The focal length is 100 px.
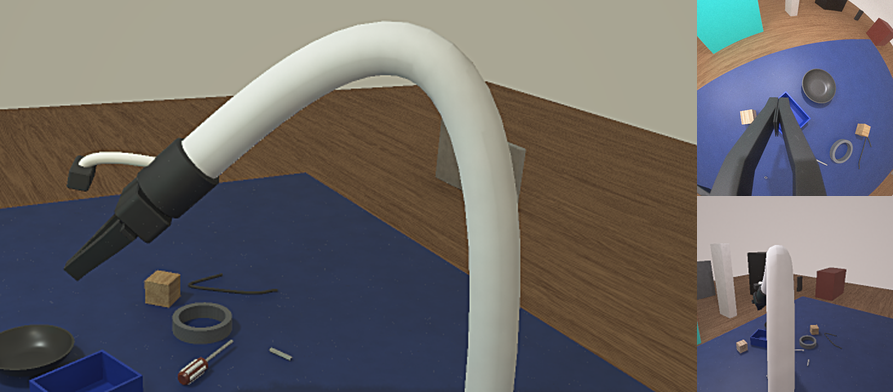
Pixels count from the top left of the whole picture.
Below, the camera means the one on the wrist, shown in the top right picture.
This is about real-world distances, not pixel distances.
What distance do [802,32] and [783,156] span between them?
1.572 metres

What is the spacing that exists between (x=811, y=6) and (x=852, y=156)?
9.048ft

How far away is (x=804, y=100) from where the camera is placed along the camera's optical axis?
1.099ft

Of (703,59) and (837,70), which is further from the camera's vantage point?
(703,59)

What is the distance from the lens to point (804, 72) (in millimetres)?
359

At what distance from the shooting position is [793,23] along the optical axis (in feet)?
4.230

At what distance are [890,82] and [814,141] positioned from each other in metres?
0.681

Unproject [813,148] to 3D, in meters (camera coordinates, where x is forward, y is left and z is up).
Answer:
(0.304, -0.068, -0.177)

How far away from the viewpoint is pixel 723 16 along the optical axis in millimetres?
609

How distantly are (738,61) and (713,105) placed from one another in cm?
99.7

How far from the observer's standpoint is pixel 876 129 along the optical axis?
1.145 feet

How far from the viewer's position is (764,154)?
0.919 feet

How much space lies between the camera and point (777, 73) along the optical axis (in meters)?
0.345

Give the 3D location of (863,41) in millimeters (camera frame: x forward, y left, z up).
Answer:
(472, -484, 388)

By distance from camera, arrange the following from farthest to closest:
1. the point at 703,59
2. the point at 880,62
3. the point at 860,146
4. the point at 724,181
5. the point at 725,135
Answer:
the point at 703,59, the point at 880,62, the point at 860,146, the point at 725,135, the point at 724,181

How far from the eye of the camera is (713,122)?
0.903 ft

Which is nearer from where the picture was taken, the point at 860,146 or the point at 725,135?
the point at 725,135
